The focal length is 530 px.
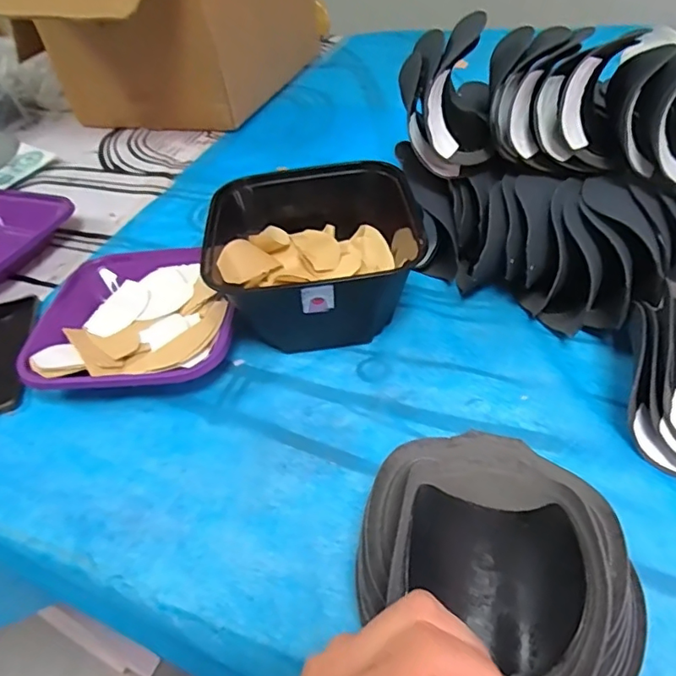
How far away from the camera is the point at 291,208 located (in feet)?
2.06

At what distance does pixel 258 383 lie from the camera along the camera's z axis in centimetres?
46.5

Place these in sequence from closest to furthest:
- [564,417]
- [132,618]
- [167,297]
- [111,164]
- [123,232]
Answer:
1. [132,618]
2. [564,417]
3. [167,297]
4. [123,232]
5. [111,164]

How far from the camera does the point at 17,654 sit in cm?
107.2

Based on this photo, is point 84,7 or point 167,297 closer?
point 167,297

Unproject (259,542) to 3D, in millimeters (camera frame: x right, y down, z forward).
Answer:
(-53, 139, 359)

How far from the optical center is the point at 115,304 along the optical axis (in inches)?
21.58

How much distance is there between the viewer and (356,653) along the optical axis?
0.21 meters

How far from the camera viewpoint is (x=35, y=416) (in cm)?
46.0

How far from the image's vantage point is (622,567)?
282 millimetres

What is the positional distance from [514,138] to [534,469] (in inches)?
11.07

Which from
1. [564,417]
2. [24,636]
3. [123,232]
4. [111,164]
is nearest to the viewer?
[564,417]

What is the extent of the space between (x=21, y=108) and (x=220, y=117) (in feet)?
1.44

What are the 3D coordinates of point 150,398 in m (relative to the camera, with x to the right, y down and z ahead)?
(-0.162, 0.052, 0.459)

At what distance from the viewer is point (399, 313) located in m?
0.51

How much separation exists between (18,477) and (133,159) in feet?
1.94

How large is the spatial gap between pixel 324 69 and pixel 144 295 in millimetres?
763

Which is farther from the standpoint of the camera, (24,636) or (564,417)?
(24,636)

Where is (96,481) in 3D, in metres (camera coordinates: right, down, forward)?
(-0.185, 0.110, 0.406)

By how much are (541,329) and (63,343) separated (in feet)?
1.44

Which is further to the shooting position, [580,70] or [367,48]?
[367,48]

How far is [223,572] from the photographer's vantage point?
349 millimetres

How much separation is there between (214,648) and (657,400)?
331mm
